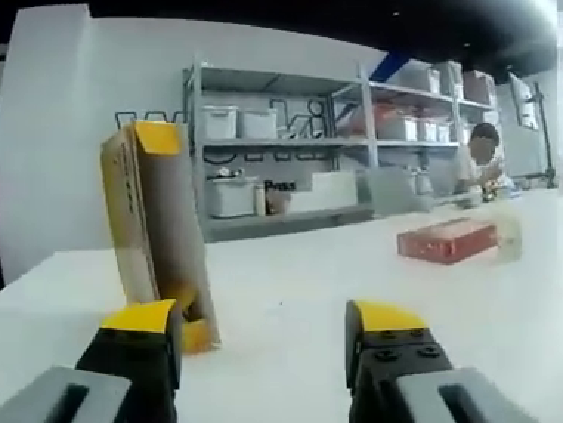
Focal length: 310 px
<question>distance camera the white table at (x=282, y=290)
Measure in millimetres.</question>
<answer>521 mm</answer>
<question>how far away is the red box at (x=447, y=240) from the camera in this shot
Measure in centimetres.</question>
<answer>53.2 cm</answer>
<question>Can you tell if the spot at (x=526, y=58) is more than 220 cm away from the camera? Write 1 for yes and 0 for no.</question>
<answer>1</answer>
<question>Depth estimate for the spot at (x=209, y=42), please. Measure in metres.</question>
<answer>2.428 m</answer>
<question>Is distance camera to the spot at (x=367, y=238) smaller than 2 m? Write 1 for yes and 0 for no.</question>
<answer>1</answer>
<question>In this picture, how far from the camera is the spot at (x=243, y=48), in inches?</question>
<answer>100.6 in</answer>
